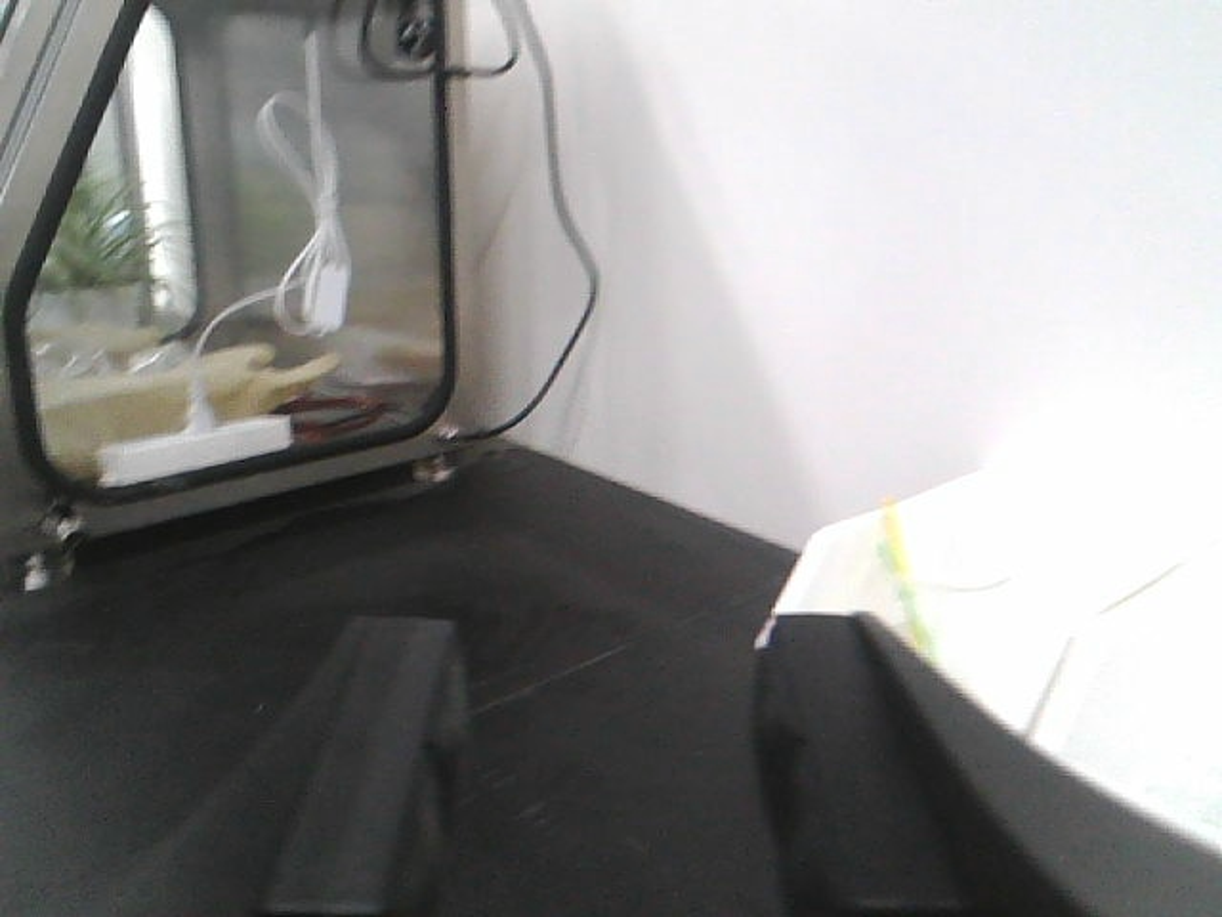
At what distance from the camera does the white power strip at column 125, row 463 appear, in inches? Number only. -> 31.9
